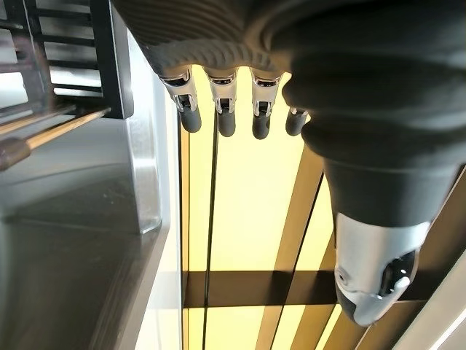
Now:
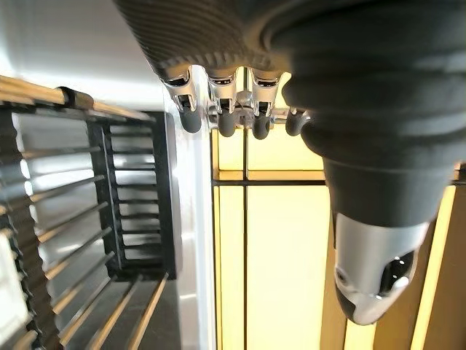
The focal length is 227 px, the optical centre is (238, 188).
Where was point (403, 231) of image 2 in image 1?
on the gripper
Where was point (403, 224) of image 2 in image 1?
on the gripper
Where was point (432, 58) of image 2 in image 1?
on the gripper
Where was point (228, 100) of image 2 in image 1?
on the gripper
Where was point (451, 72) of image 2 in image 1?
on the gripper
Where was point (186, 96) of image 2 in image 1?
on the gripper
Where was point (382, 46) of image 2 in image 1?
on the gripper
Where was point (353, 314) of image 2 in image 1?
on the gripper
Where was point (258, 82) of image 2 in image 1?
on the gripper
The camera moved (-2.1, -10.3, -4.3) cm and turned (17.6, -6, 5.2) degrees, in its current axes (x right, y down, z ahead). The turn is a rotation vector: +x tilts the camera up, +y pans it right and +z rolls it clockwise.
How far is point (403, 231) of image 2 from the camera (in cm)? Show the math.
In image 1: it moves with the camera, so can't triangulate
Depth by eye ≈ 6.2 cm
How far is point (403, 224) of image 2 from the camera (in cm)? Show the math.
In image 1: it moves with the camera, so can't triangulate
Depth by eye ≈ 6.1 cm
